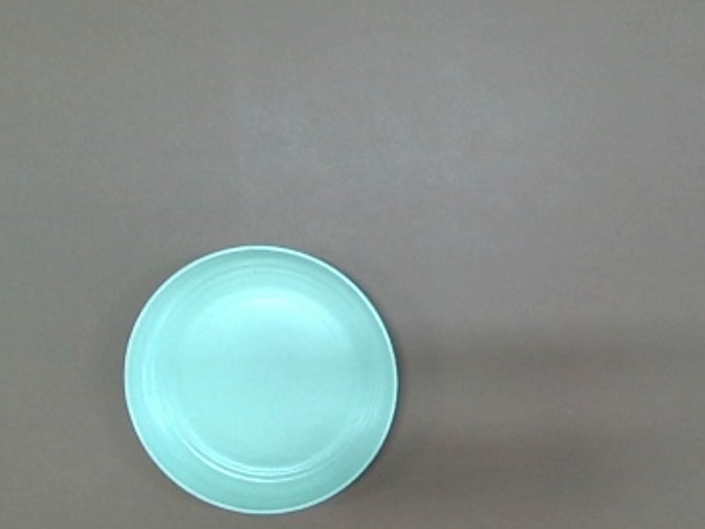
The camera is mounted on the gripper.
### What does the blue plate measure across? (Unit: mm)
199 millimetres

### Where along the depth axis is the blue plate, counting from the camera? (Unit: mm)
570 millimetres

